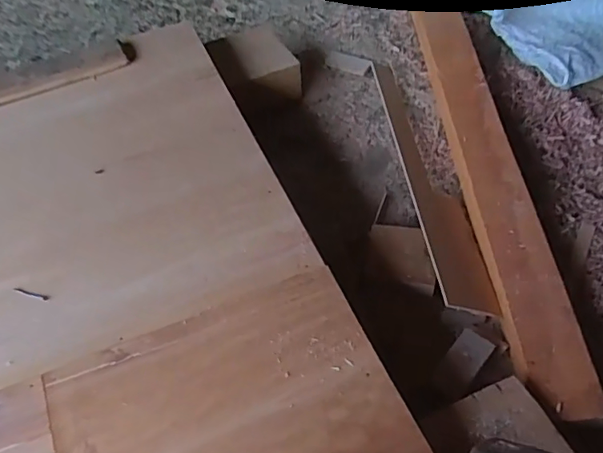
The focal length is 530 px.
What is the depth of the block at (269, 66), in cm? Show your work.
Edge pixels: (258, 26), (294, 99)
Real span ≈ 12.0 cm
Apparent span = √((294 − 258)² + (99 − 26)²) = 81 px
Depth = focal length × real span / apparent span = 530 × 12.0 / 81 = 78.5 cm
